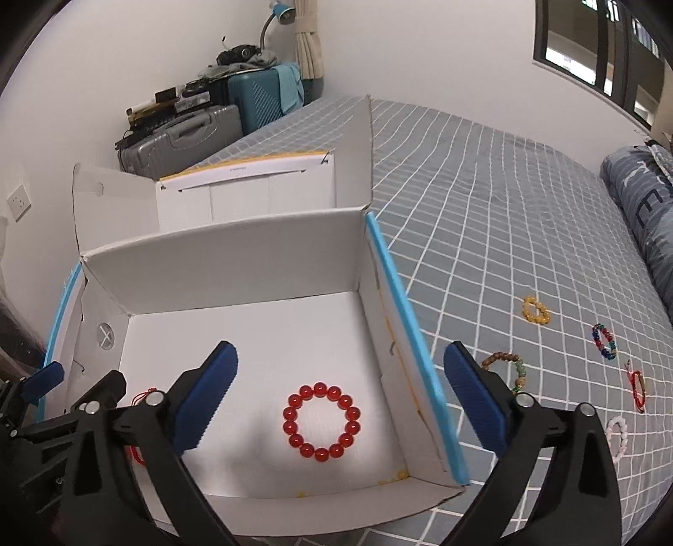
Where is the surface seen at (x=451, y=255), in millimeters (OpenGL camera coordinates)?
(166, 28, -377)

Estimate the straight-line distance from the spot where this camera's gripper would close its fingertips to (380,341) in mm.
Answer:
110

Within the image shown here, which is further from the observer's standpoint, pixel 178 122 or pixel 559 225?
pixel 178 122

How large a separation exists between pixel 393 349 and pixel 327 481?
0.14m

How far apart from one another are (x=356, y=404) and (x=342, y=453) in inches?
2.01

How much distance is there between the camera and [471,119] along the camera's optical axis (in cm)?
88.0

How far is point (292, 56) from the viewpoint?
872 mm

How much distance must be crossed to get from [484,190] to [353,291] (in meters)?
0.48

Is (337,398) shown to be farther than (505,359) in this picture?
No

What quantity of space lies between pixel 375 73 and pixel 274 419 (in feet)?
4.21

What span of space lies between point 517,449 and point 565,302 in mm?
416

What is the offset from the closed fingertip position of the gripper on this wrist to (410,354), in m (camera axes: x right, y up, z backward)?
(0.041, -0.014, -0.026)

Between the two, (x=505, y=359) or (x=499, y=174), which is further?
(x=499, y=174)

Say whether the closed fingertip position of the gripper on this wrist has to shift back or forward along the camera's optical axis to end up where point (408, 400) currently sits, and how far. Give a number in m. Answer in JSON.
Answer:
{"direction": "forward", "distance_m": 0.040}

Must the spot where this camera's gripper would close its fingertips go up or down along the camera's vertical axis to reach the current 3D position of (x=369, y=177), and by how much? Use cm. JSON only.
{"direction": "up", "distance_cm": 12.4}

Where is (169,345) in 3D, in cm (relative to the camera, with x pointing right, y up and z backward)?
(-20.9, -8.6, -25.2)

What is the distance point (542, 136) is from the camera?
0.75 metres

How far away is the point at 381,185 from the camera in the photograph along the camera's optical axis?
53.6 centimetres

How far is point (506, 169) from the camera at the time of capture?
666 millimetres

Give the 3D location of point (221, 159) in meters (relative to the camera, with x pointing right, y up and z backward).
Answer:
(-0.355, 0.329, -0.636)

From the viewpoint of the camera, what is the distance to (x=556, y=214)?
52.1 cm

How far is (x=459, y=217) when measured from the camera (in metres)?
0.46

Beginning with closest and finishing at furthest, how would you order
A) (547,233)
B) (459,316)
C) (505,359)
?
(505,359)
(459,316)
(547,233)

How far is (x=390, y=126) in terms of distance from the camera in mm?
821

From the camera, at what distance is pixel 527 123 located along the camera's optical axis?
2.483 feet

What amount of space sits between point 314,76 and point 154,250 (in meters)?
1.15

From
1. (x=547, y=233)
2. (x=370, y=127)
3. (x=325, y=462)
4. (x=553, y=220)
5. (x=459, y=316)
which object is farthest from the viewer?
(x=553, y=220)
